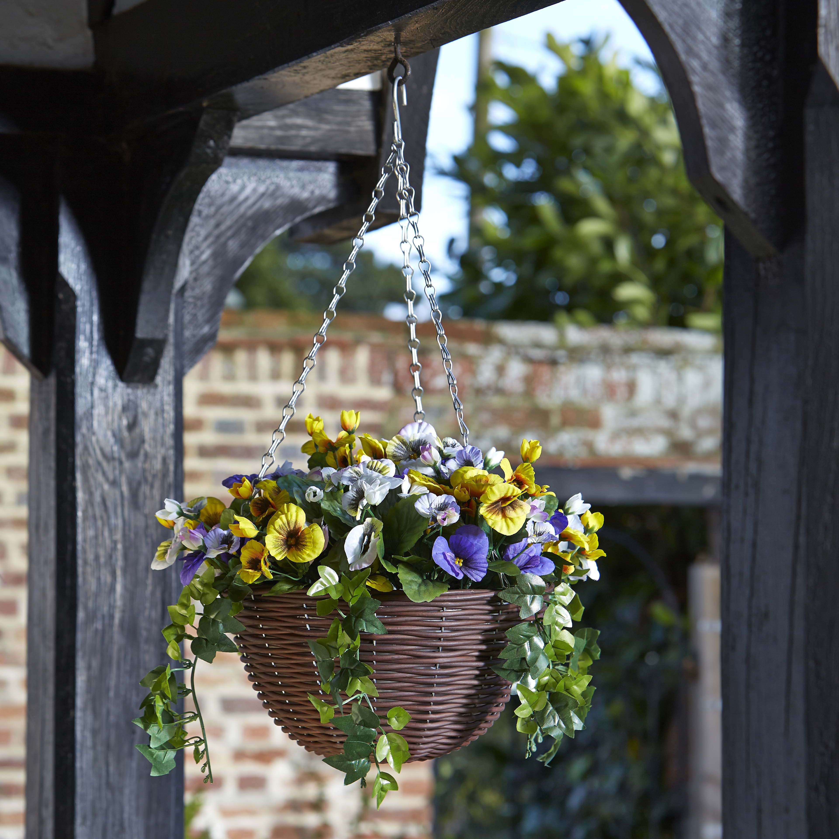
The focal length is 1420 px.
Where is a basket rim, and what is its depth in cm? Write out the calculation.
Pixel: (388, 596)
Edges: (245, 598), (504, 601)
Size in the image = √((504 − 245)² + (601 − 598)²) = 259 px
Real size ≈ 25.9 cm
Distance = focal length × real size / size in the image = 1420 × 25.9 / 259 = 142.0 cm
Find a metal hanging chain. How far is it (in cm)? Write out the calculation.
Pixel: (407, 273)
Edges: (259, 477), (397, 41)
Size in the image = √((397 − 259)² + (477 − 41)²) = 457 px
Real size ≈ 50.1 cm
Distance = focal length × real size / size in the image = 1420 × 50.1 / 457 = 155.7 cm
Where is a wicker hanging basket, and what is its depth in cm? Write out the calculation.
Pixel: (401, 663)
Edges: (242, 660), (509, 685)
Size in the image = √((509 − 242)² + (685 − 660)²) = 268 px
Real size ≈ 27.4 cm
Distance = focal length × real size / size in the image = 1420 × 27.4 / 268 = 145.2 cm
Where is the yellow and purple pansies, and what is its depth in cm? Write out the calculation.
Pixel: (364, 518)
Edges: (159, 518), (599, 514)
Size in the image = √((599 − 159)² + (518 − 514)²) = 440 px
Real size ≈ 44.8 cm
Distance = focal length × real size / size in the image = 1420 × 44.8 / 440 = 144.6 cm
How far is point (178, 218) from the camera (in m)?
1.90
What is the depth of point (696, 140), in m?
1.57
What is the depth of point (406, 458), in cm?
152.4
